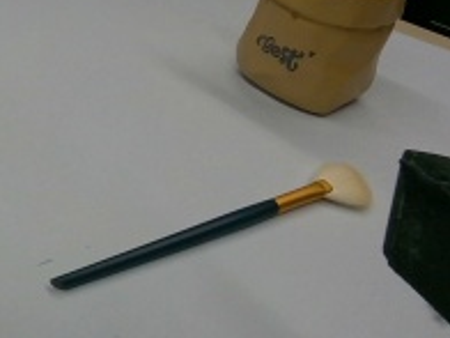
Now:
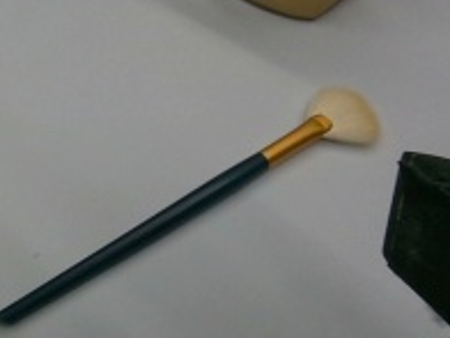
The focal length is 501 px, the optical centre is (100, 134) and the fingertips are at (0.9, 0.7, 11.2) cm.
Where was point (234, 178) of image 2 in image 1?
[250, 214]
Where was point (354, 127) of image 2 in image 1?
[351, 193]
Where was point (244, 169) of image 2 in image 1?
[259, 208]
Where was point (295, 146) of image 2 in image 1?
[301, 199]
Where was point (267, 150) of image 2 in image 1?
[278, 198]
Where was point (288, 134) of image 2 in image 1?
[296, 190]
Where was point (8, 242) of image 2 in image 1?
[66, 234]
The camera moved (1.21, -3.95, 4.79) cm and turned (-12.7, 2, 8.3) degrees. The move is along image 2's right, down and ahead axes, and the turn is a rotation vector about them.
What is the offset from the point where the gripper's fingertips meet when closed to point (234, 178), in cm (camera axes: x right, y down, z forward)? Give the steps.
Match in image 1: (250, 214)
Lens distortion: small
With the camera's turn undone = (250, 214) rotated by (12.7, -2, -8.3) degrees = (232, 82)
Disparity in y = 82 - 178 = -96 px
Pixels from centre = 82 - 134 = -52 px
Depth = (focal length · move down - pixels from centre · move ahead) / disparity = (501 · (-3.95) - (-52) · 4.79) / (-96) = (-1978.95 - (-249.08)) / (-96) = -1729.87 / (-96) = 18.0 cm
Right of the camera = (x - centre x) · depth / focal length = (234 - 100) · 18.0 / 501 = 4.8 cm
Down from the camera = (y - centre y) · depth / focal length = (178 - 134) · 18.0 / 501 = 1.6 cm
From the fingertips = (right, down, depth) - fingertips = (4.8, 1.6, 18.0) - (0.9, 0.7, 11.2) = (3.9, 0.9, 6.8) cm
Between the fingers? no
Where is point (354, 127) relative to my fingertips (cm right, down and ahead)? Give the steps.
Match in image 1: (351, 193)
Lens distortion: small
With the camera's turn undone = (351, 193) rotated by (12.7, -2, -8.3) degrees = (329, 46)
Disparity in y = 46 - 127 = -81 px
Pixels from centre = 46 - 134 = -88 px
Depth = (focal length · move down - pixels from centre · move ahead) / disparity = (501 · (-3.95) - (-88) · 4.79) / (-81) = (-1978.95 - (-421.52)) / (-81) = -1557.43 / (-81) = 19.2 cm
Right of the camera = (x - centre x) · depth / focal length = (354 - 100) · 19.2 / 501 = 9.7 cm
Down from the camera = (y - centre y) · depth / focal length = (127 - 134) · 19.2 / 501 = -0.3 cm
From the fingertips = (right, down, depth) - fingertips = (9.7, -0.3, 19.2) - (0.9, 0.7, 11.2) = (8.8, -1.0, 8.0) cm
Between the fingers? no
